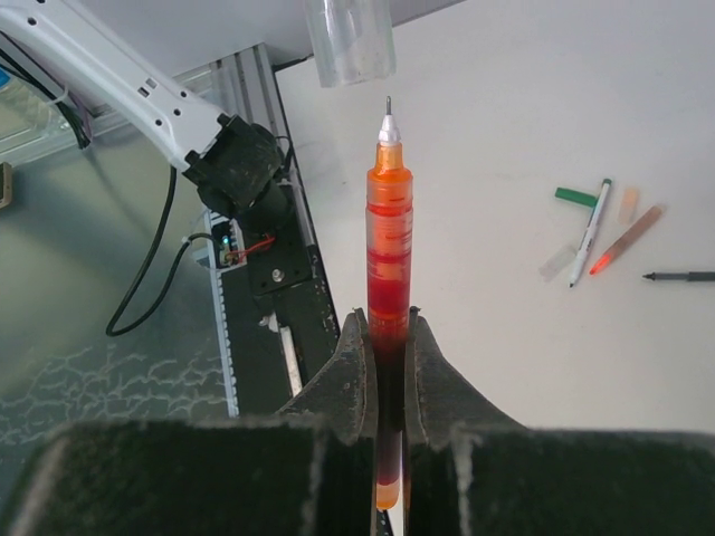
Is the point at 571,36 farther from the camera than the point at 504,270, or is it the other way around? the point at 571,36
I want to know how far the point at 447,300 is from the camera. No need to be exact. 496 mm
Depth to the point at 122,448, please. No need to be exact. 34 mm
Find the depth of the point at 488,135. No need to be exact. 569 mm
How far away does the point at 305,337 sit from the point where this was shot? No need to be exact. 519 mm
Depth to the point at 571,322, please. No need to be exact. 452 mm
